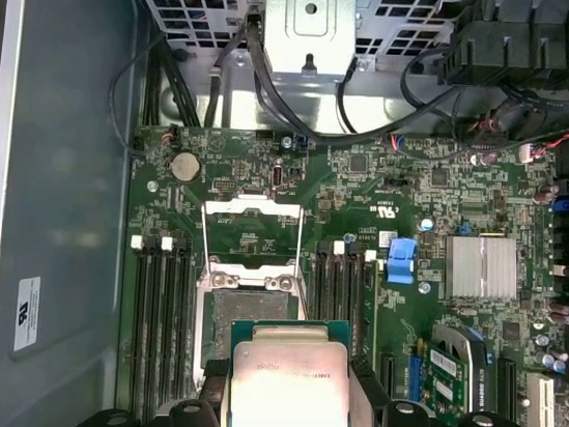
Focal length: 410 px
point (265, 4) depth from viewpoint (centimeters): 22
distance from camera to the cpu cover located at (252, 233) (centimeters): 29
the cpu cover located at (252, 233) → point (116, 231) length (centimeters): 9
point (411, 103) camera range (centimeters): 29
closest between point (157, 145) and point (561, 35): point (561, 35)
